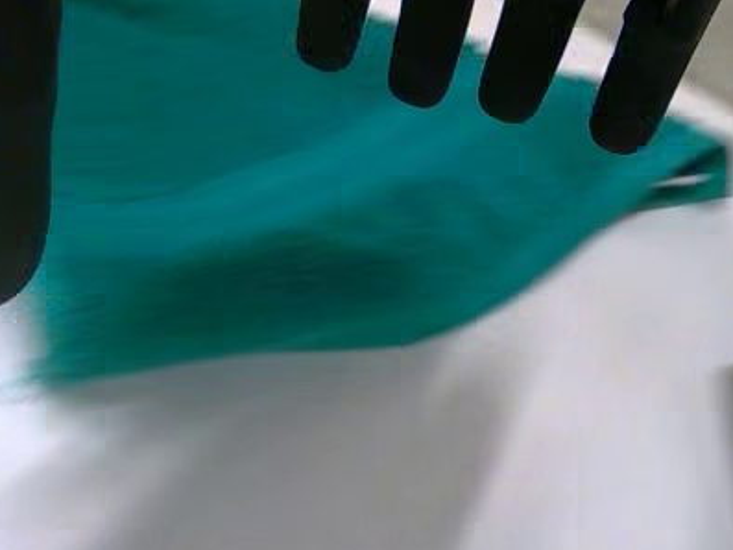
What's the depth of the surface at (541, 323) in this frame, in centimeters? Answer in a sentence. Along the camera's viewing axis, the surface at (541, 323) is 28 centimeters out.
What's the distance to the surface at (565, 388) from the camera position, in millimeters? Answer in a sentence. From where the picture was taken, the surface at (565, 388) is about 257 millimeters away.
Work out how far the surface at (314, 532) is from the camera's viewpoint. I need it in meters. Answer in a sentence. Along the camera's viewing axis, the surface at (314, 532) is 0.18 meters out.
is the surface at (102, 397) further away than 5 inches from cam Yes
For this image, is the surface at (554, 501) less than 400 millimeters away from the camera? Yes
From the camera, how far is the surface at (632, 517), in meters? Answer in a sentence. Relative to the camera, the surface at (632, 517) sits at a depth of 0.22 meters.
